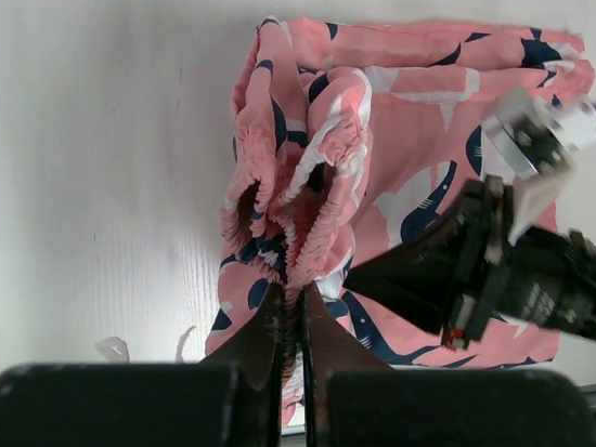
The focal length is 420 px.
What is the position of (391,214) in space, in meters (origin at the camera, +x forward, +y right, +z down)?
(0.335, 0.073, -0.007)

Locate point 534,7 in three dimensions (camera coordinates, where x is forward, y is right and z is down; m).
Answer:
(0.365, 0.202, -0.185)

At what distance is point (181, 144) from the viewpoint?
12.66 inches

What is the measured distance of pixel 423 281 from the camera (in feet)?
0.862

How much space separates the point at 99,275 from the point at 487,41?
0.355 metres

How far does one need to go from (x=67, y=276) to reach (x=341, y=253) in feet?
0.855

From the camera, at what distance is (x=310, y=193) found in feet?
0.464

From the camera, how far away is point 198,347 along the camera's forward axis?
0.364 m

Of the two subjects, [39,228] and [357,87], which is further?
[39,228]

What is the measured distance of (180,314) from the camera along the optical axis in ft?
1.154

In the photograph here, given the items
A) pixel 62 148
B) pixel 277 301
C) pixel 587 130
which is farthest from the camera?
pixel 62 148

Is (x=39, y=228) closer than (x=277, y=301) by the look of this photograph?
No

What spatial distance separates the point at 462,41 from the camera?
1.095ft

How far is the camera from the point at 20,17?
278 mm

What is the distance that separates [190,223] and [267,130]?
0.215 metres

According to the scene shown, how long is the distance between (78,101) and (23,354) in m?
0.201

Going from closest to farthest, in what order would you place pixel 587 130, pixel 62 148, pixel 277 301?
pixel 277 301, pixel 587 130, pixel 62 148

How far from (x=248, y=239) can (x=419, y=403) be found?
0.396 feet

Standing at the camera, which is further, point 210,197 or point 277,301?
point 210,197

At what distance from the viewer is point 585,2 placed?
376mm

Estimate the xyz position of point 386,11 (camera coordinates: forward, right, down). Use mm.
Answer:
(334, 69, -166)

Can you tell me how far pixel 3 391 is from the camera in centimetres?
3.3

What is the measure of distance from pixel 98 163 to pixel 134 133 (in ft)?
0.114
